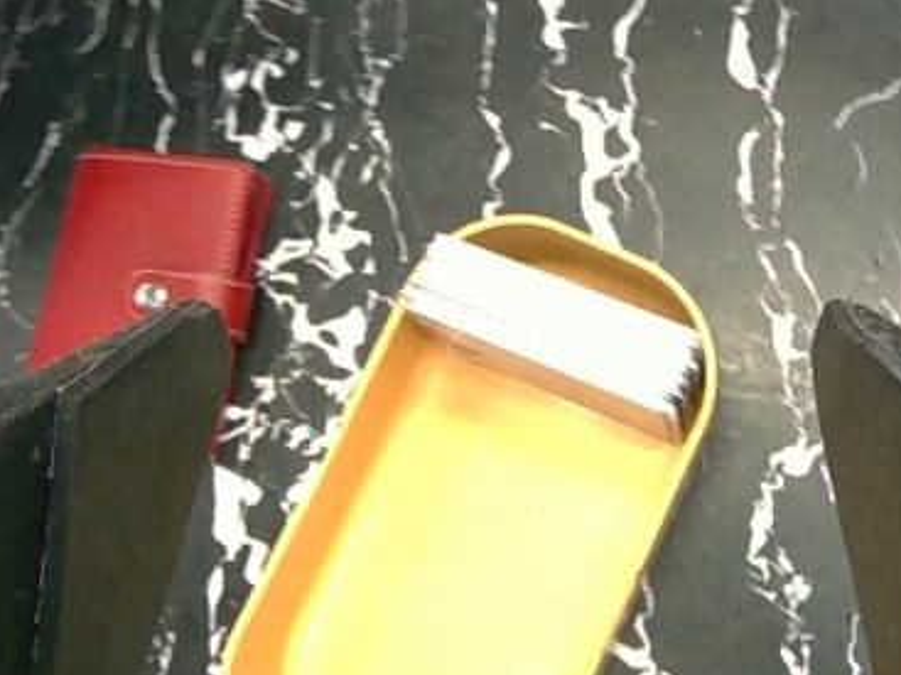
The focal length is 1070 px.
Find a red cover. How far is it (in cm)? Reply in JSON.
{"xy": [163, 227], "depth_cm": 37.5}
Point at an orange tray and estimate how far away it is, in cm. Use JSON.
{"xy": [438, 607], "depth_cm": 34.3}
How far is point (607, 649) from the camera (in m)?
0.313
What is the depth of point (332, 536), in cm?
34.7
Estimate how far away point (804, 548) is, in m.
0.333
